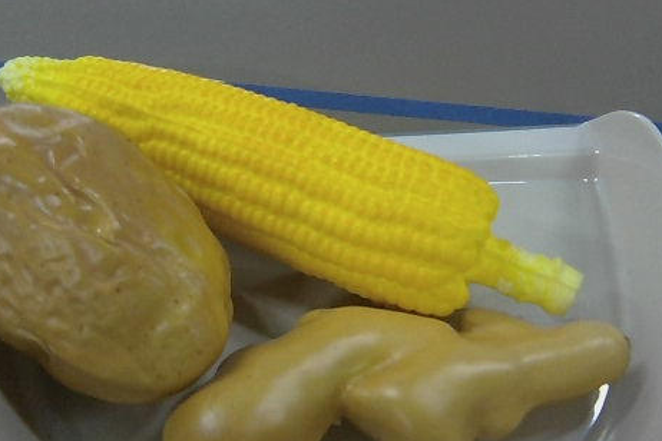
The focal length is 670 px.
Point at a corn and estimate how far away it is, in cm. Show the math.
Pixel: (367, 214)
Edges: (262, 250), (313, 111)
Size in the image = sqrt((313 - 262)^2 + (250 - 111)^2) = 148 px
Physical size ≈ 4.5 cm
Distance = focal length * physical size / size in the image = 670 * 4.5 / 148 = 20.4 cm
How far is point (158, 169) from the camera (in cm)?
18.5
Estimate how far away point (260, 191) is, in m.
0.194
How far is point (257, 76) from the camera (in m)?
0.290
